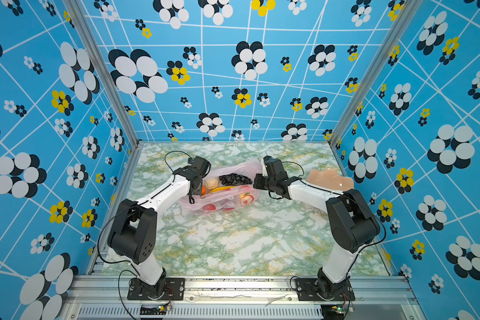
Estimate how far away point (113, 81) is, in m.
0.967
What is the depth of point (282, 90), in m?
1.017
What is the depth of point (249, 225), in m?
0.908
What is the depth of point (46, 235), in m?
0.651
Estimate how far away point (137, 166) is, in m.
1.117
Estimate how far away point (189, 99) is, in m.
1.054
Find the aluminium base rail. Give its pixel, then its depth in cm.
(278, 298), 73.3 cm
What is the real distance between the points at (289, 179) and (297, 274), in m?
0.375
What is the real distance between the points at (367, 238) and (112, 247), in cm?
60.6
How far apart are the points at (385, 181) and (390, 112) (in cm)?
28.4
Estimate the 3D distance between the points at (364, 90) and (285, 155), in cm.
47.2
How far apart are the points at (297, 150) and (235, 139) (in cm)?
36.3
